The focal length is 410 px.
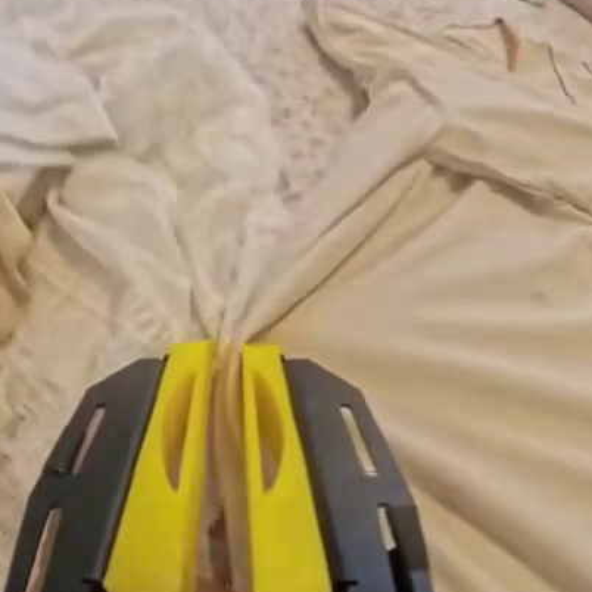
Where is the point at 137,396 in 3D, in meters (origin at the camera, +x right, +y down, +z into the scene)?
(-0.038, 0.024, 0.092)

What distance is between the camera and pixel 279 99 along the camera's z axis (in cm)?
34.8

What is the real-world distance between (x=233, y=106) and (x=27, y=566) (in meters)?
0.297

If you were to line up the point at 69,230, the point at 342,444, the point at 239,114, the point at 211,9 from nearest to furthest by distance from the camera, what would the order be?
1. the point at 342,444
2. the point at 69,230
3. the point at 239,114
4. the point at 211,9

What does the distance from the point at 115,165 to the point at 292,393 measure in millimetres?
172

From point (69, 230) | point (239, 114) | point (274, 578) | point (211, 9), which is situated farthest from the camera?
point (211, 9)

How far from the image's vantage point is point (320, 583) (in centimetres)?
5.8

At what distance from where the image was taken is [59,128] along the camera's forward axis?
20.6cm

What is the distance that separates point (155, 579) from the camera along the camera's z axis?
0.055 meters

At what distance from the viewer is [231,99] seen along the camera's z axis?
0.287 m

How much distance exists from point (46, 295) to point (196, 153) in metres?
0.125

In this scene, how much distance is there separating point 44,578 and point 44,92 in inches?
10.71

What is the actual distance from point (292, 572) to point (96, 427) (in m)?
0.053

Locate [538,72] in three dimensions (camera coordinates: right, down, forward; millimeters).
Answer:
(312, -284, 448)

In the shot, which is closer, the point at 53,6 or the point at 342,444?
the point at 342,444

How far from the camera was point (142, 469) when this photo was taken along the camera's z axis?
74 mm

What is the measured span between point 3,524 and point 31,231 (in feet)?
0.476

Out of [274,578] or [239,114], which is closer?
[274,578]

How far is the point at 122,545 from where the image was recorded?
5.9cm

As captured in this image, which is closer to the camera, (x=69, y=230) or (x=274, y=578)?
(x=274, y=578)

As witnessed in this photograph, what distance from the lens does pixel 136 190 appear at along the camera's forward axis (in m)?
0.199

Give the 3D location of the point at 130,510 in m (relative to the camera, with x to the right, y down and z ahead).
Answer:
(-0.030, 0.039, 0.065)

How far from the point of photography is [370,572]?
0.060 metres
